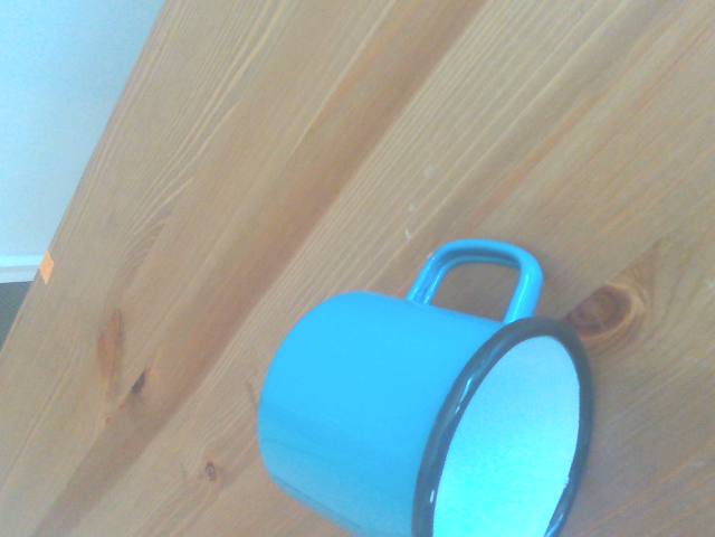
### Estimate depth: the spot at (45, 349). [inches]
Looks like 19.6 in.

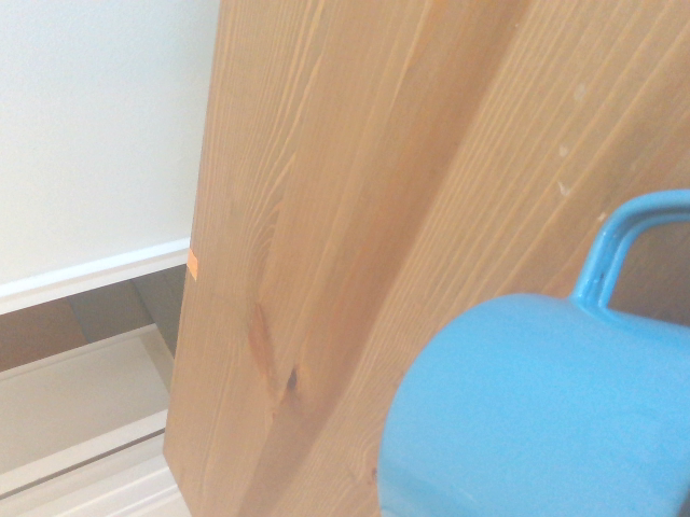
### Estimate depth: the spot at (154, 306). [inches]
Looks like 122.5 in.

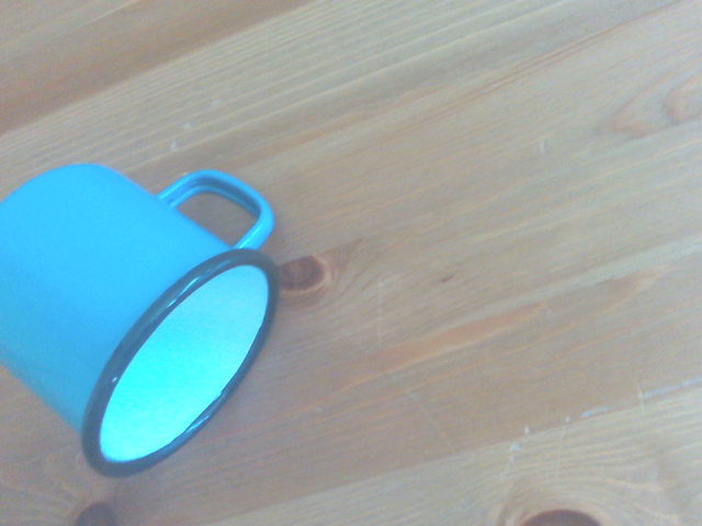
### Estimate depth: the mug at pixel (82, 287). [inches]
Looks like 8.2 in.

